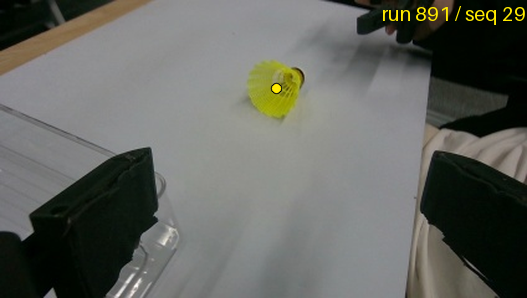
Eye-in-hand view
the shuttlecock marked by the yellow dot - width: 2.4 inches
